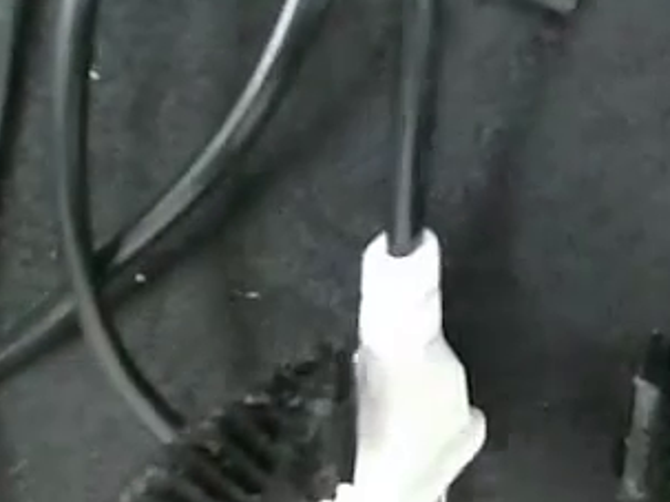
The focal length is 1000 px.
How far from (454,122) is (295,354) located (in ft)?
0.14

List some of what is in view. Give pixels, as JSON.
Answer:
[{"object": "white plug", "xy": [403, 412]}]

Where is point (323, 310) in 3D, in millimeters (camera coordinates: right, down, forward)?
(-1, 8, 139)

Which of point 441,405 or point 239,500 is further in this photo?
point 441,405

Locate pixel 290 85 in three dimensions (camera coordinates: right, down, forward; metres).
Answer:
(-0.005, -0.019, 0.115)

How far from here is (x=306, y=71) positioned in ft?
0.40

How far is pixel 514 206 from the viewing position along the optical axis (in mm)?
125

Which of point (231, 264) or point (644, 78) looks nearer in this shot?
point (644, 78)

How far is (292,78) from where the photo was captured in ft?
0.38

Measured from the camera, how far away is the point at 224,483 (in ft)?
0.34

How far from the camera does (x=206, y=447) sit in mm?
109

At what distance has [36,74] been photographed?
5.03 inches

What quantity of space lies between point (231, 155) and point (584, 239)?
46 millimetres

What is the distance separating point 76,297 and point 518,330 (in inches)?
2.26

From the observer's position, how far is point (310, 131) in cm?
12.5

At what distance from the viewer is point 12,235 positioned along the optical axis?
0.14 m

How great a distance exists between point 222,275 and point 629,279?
0.179 feet

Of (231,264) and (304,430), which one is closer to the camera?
(304,430)
